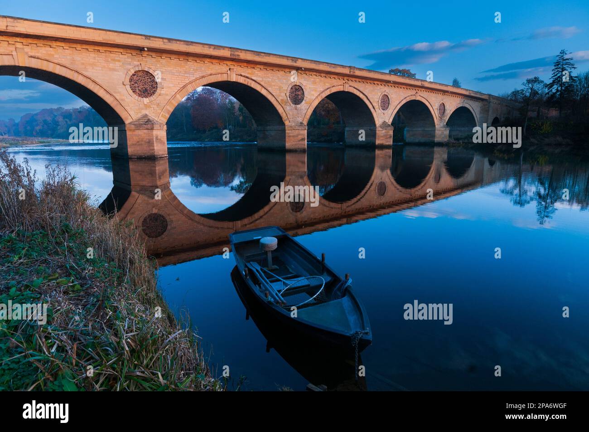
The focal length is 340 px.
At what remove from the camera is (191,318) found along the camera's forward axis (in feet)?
17.3

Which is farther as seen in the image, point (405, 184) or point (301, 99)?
point (301, 99)

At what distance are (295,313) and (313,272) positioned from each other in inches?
70.5

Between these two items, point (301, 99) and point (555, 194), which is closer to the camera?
point (555, 194)

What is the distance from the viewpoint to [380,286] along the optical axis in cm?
609

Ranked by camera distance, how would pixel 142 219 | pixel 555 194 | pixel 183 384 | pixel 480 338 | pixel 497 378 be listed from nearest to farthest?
pixel 183 384, pixel 497 378, pixel 480 338, pixel 142 219, pixel 555 194

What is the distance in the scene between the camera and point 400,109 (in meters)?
48.2

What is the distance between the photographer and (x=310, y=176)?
66.2 ft

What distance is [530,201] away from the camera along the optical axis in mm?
13148

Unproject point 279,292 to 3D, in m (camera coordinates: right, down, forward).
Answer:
(-0.24, 1.19, 5.24)

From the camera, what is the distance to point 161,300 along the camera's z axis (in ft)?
17.2

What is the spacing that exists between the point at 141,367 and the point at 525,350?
4.52 metres

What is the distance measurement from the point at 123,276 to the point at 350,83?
110 ft

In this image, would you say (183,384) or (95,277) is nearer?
(183,384)

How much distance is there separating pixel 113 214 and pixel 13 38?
561 inches

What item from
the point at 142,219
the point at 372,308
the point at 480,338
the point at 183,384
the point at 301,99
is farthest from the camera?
the point at 301,99

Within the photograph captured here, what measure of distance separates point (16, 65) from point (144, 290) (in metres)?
20.2

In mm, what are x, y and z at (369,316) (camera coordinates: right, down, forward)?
(1137, 1534, 5129)

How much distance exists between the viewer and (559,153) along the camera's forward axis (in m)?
32.0

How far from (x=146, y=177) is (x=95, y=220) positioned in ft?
36.8

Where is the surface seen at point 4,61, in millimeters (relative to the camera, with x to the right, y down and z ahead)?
(-15042, -8021, 17453)

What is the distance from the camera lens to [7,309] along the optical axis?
12.2 ft

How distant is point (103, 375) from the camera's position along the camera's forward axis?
291cm
